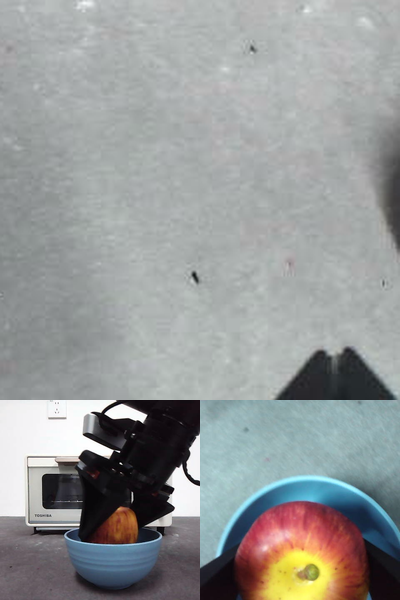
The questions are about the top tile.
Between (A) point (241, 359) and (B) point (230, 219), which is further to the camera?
(B) point (230, 219)

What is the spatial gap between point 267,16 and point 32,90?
4.91 inches

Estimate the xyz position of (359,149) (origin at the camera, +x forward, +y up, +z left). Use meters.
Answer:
(0.383, 0.025, -0.078)

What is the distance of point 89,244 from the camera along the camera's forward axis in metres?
0.328

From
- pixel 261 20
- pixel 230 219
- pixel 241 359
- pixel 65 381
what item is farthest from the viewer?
pixel 261 20

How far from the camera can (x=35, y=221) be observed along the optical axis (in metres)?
0.325

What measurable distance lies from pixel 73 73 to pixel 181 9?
0.216 feet

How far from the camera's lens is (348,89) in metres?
0.397

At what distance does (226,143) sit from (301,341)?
0.096 meters

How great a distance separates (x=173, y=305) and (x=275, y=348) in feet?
0.152

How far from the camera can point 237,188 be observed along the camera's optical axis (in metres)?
0.356

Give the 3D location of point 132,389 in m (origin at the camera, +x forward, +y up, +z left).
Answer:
(0.309, -0.071, 0.024)

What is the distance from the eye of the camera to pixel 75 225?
0.329 m

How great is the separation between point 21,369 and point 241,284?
9.1cm

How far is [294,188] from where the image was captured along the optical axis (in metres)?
0.364

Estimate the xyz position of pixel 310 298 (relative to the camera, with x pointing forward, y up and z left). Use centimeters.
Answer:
(34.4, -4.3, -4.8)

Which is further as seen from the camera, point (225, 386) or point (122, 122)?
point (122, 122)

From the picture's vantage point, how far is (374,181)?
378 millimetres

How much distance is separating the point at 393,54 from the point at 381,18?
24 mm

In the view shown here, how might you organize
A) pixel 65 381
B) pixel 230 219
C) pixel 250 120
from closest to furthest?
pixel 65 381, pixel 230 219, pixel 250 120

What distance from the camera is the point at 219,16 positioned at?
15.43 inches

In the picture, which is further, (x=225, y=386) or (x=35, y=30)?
(x=35, y=30)

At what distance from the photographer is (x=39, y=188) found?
1.087ft
